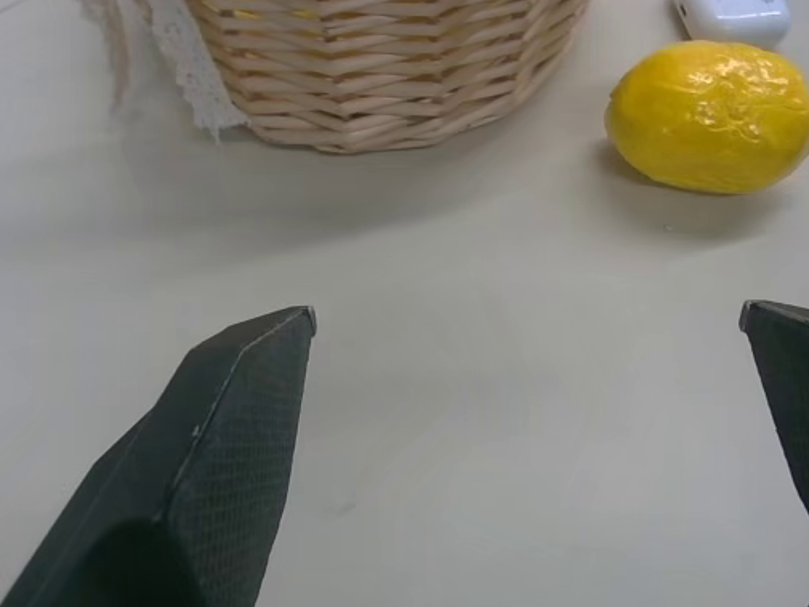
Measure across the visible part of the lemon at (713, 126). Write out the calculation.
Physical size ≈ 5.3 cm
Endpoints: (713, 42), (713, 191)
Apparent size = 191 − 42 = 149 px
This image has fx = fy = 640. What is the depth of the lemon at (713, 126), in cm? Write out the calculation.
Depth = focal length × physical size ÷ apparent size = 640 × 5.3 ÷ 149 = 22.8 cm
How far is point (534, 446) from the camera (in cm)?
19.9
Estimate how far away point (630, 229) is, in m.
0.244
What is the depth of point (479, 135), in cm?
26.4
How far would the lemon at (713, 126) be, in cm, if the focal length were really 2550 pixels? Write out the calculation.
Depth = focal length × physical size ÷ apparent size = 2550 × 5.3 ÷ 149 = 90.7 cm
